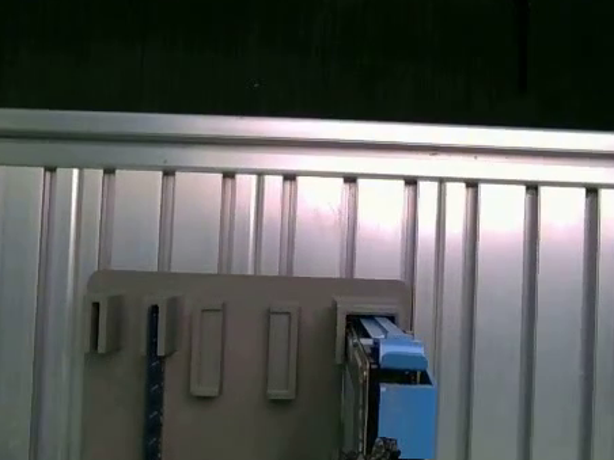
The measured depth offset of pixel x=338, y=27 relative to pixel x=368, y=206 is 32.0 in.
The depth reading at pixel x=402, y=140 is 13.7 in.
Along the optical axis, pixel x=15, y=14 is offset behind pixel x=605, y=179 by 33.8 in.
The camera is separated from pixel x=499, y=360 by 13.3 in.
